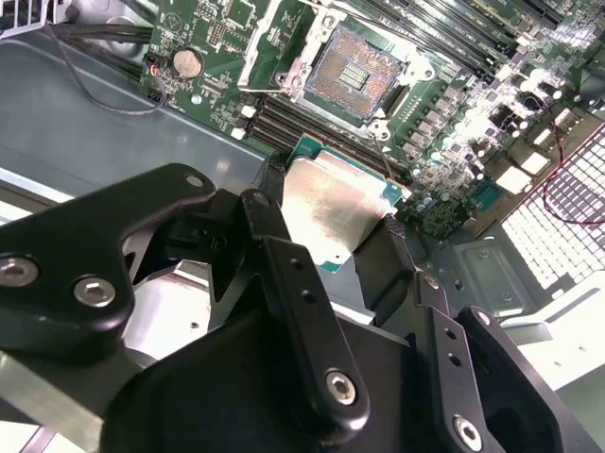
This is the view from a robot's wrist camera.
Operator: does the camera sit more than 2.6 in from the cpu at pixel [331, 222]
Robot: yes
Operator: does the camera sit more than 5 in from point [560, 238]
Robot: yes
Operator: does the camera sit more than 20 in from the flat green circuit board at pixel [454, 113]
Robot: no
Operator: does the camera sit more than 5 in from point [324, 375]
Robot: no
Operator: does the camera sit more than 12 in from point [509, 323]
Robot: no
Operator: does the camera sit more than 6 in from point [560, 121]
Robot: yes
